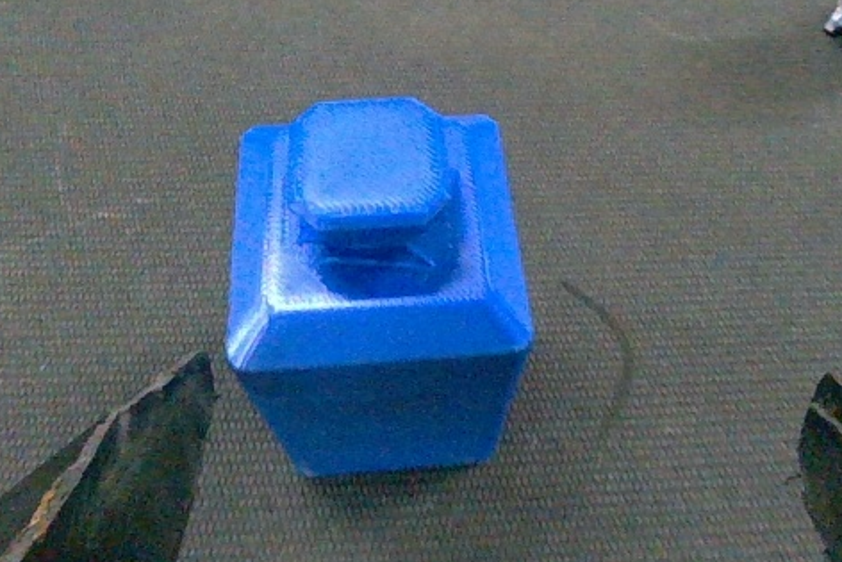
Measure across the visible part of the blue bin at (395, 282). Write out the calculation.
Actual size ≈ 4.4 cm
Edge pixels: (230, 296), (523, 273)
Apparent size = √((523 − 230)² + (296 − 273)²) = 294 px
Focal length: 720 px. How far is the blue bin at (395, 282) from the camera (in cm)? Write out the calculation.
Distance = focal length × actual size / apparent size = 720 × 4.4 / 294 = 10.8 cm
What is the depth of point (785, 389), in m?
0.183
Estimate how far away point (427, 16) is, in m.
0.251
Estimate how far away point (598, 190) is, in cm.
21.3
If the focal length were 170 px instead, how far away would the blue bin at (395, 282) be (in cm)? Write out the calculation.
Distance = focal length × actual size / apparent size = 170 × 4.4 / 294 = 2.5 cm
